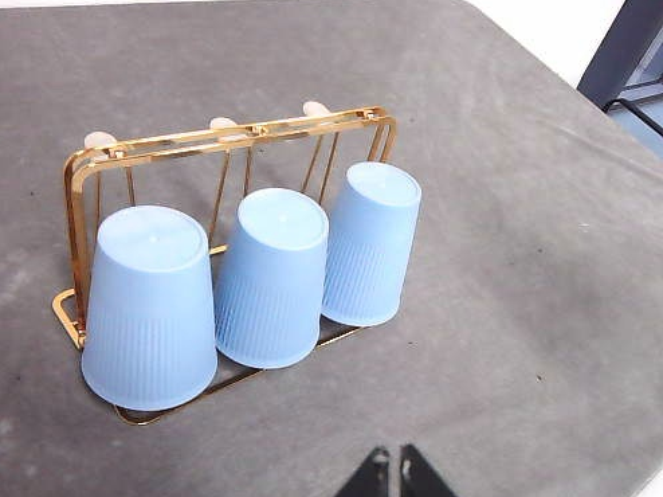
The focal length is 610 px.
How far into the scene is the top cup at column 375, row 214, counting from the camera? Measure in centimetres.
42.9 cm
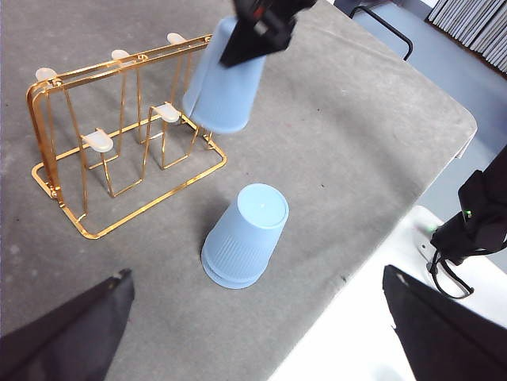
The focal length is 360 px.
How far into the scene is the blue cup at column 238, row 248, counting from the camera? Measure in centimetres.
38.4 cm
